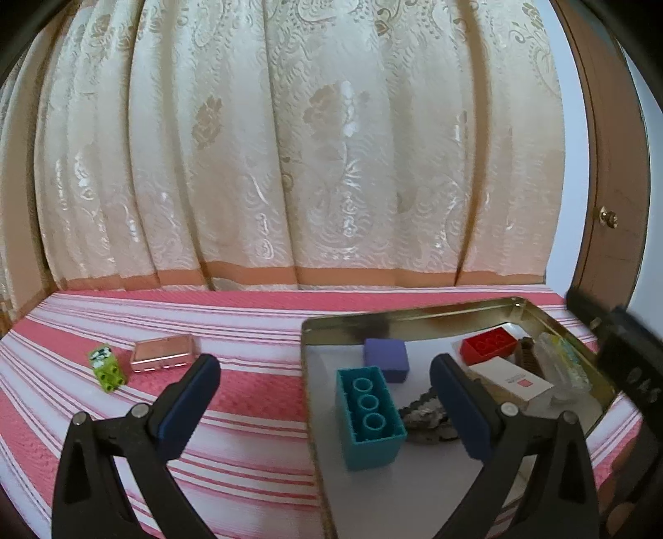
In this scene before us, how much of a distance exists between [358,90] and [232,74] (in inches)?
6.68

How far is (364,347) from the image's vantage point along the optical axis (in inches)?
9.17

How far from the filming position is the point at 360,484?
12.6cm

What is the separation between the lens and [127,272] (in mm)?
360

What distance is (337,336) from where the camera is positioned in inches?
9.45

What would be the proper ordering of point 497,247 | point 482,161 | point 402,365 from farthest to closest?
1. point 497,247
2. point 482,161
3. point 402,365

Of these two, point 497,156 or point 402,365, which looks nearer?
point 402,365

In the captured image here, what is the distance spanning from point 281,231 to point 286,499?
1.030 ft

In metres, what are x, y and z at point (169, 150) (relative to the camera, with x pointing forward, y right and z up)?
(0.282, -0.227, 0.194)

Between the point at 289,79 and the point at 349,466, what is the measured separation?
428 mm

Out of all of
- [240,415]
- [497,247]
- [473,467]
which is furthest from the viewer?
[497,247]

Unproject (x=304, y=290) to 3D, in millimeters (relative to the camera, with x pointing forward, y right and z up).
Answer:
(403, -32, -11)

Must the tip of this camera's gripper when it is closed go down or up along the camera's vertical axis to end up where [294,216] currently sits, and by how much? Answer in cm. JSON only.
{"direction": "up", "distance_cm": 13.0}

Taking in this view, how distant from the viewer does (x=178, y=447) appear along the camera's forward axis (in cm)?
6.1

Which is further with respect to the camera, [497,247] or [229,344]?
[497,247]

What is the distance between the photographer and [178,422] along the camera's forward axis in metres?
0.07

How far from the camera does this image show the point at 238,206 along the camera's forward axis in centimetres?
32.7

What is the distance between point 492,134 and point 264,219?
360mm

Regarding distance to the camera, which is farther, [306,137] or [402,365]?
[306,137]

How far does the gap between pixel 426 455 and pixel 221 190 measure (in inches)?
15.24

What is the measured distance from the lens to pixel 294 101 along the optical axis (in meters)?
0.28

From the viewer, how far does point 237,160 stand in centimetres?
29.2

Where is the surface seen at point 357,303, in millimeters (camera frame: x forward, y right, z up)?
(354, 47, -29)

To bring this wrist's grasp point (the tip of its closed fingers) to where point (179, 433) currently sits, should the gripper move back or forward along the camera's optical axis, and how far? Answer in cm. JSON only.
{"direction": "back", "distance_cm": 6.7}

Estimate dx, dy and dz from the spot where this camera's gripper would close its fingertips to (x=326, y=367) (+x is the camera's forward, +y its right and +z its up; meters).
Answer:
(0.096, 0.002, -0.044)

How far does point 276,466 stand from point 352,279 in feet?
0.98

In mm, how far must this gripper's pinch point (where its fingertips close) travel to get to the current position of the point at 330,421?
86
